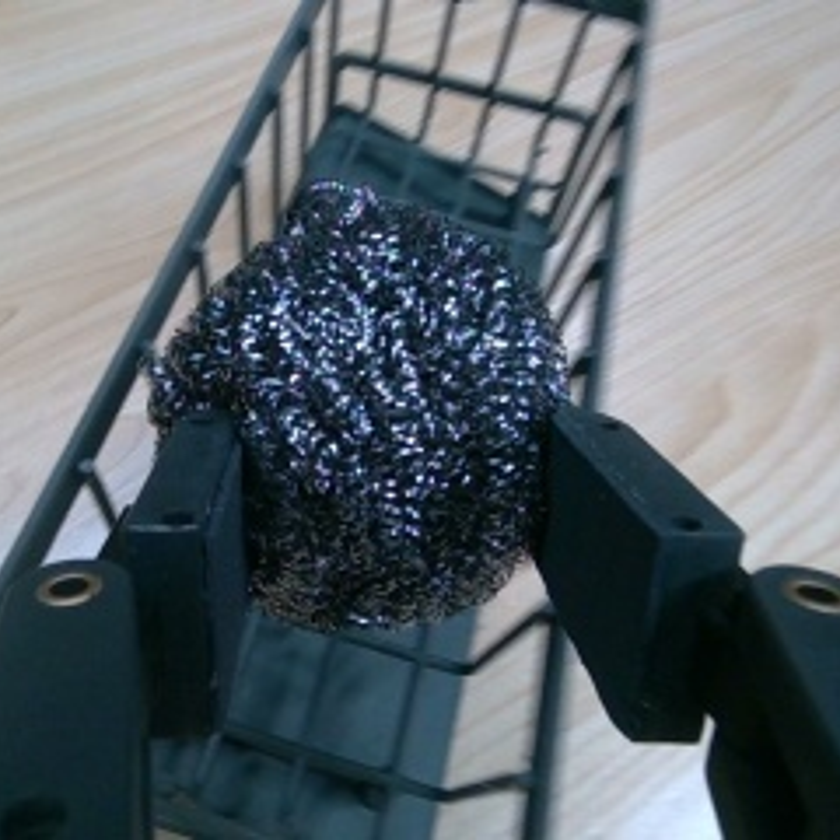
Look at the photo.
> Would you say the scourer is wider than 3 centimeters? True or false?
true
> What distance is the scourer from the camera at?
Seen from the camera, the scourer lies at a depth of 9.5 centimeters.
